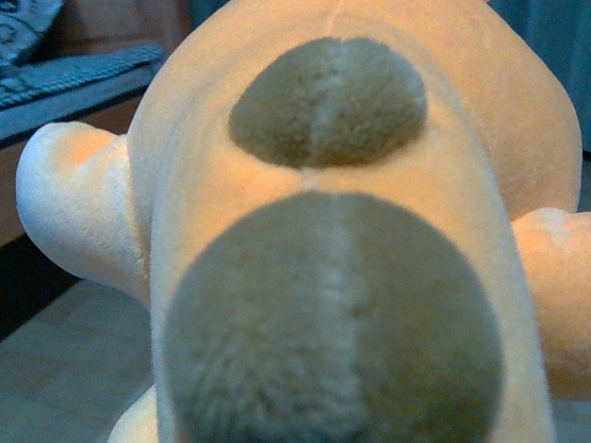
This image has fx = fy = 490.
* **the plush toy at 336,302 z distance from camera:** 56 mm
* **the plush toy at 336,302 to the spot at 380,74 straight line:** 31 mm
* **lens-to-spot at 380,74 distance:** 66 mm
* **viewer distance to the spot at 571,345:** 96 mm
